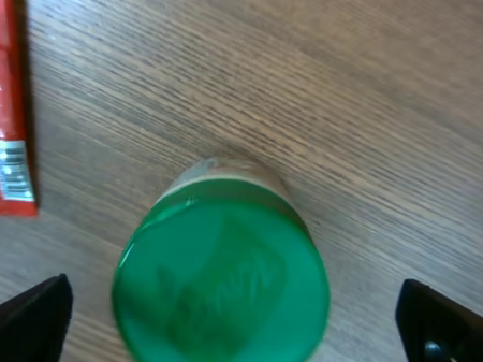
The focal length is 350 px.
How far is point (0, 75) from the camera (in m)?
0.164
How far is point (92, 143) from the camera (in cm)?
18.0
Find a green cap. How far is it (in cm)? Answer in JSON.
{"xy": [221, 291], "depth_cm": 9.7}
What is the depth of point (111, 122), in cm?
17.8
